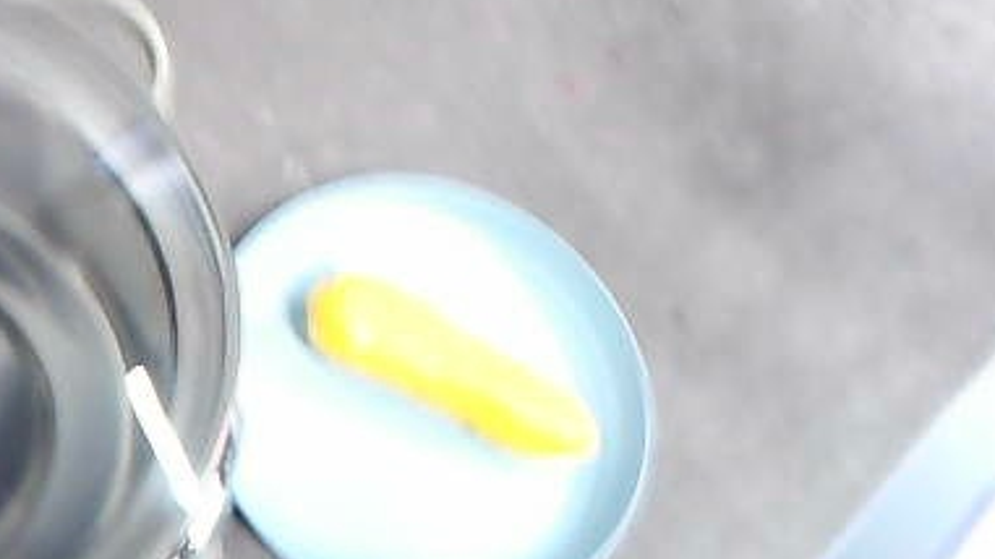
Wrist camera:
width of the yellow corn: 36 millimetres
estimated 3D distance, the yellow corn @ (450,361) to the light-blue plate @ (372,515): 72 millimetres
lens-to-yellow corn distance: 491 millimetres
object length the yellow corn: 138 millimetres
